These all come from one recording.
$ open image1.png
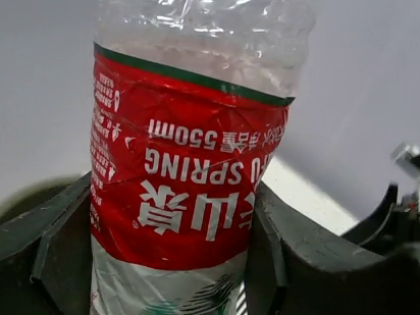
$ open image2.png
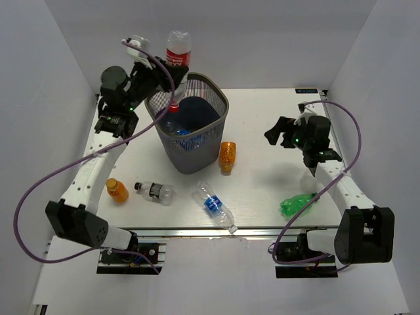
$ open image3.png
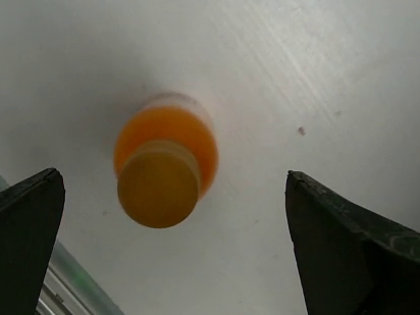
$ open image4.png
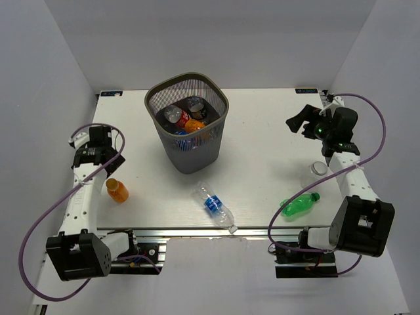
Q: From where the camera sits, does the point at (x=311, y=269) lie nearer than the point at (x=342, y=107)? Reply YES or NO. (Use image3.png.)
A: YES
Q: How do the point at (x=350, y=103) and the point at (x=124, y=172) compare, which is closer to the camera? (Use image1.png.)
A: It looks like the point at (x=124, y=172) is nearer.
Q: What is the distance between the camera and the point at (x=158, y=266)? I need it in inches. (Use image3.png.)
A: Looks like 12.9 inches.
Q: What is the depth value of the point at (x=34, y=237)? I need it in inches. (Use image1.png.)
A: It's 3.6 inches away.
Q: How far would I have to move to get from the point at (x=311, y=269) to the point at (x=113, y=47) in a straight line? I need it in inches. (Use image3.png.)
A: Around 8.5 inches.
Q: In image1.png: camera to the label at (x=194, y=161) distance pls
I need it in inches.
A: The camera is 4.0 inches from the label at (x=194, y=161).
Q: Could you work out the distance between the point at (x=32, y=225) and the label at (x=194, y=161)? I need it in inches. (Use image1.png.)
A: Roughly 1.7 inches.
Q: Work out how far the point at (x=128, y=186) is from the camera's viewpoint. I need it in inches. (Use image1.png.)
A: 4.1 inches from the camera.
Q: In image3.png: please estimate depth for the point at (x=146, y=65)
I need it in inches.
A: The depth is 11.1 inches.
